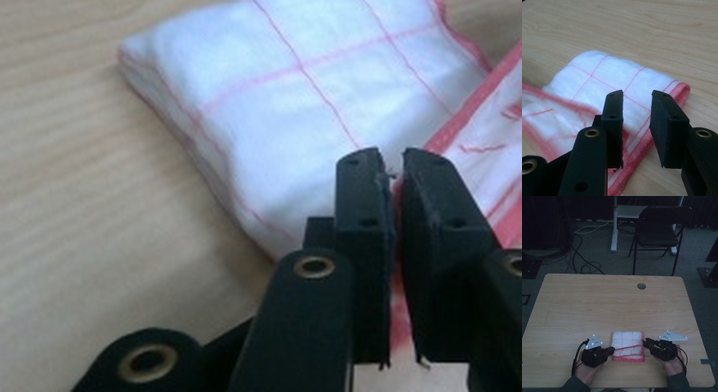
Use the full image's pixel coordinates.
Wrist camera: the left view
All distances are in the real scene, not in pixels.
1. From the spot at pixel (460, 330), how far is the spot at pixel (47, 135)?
13.5 cm
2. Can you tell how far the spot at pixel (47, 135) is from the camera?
16.1 cm
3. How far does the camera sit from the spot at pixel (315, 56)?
16.5 cm
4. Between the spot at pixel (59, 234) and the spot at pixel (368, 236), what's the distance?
10.0 cm
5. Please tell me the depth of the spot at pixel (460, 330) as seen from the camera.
7.2 cm
